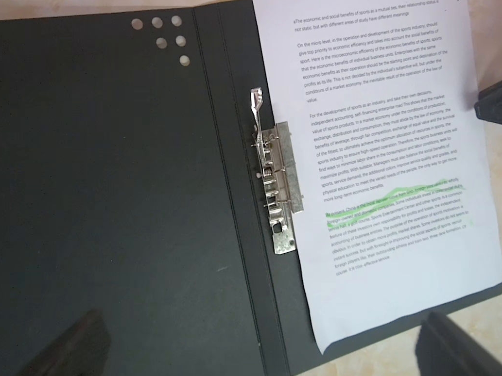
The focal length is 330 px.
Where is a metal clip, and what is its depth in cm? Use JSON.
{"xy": [272, 140], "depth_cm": 26.9}
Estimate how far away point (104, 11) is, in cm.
25.1
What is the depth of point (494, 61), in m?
0.324
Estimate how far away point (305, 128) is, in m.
0.284
